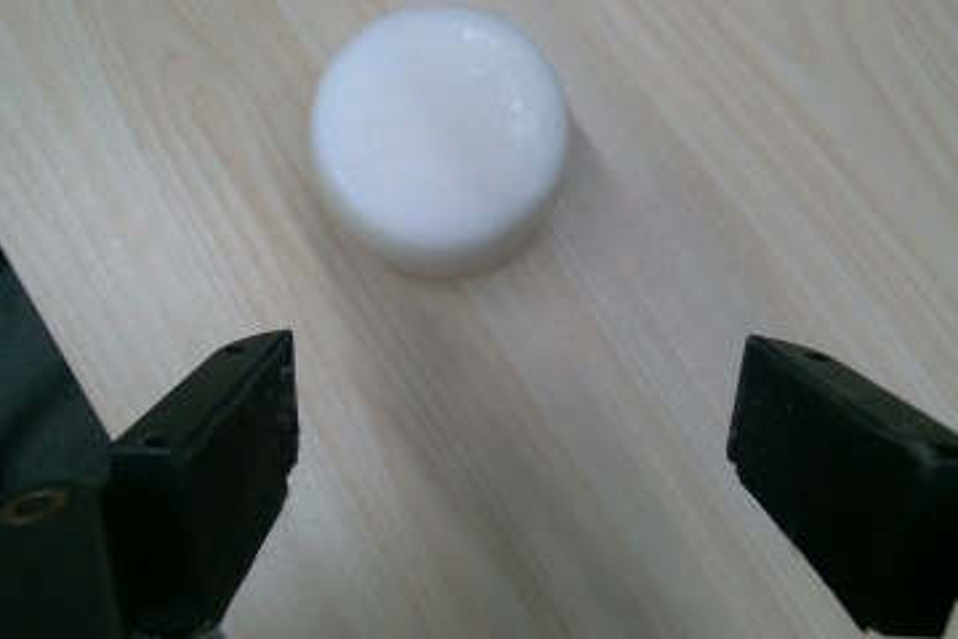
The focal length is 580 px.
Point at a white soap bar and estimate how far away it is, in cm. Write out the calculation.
Position in the image: (440, 126)
Opposite edges: (312, 139), (568, 139)
Size in pixels = 568 - 312 = 256 px
Physical size ≈ 6.1 cm
Depth = focal length * physical size / size in pixels = 580 * 6.1 / 256 = 13.8 cm
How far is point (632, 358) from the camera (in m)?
0.169
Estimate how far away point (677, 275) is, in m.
0.171
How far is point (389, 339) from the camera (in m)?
0.167
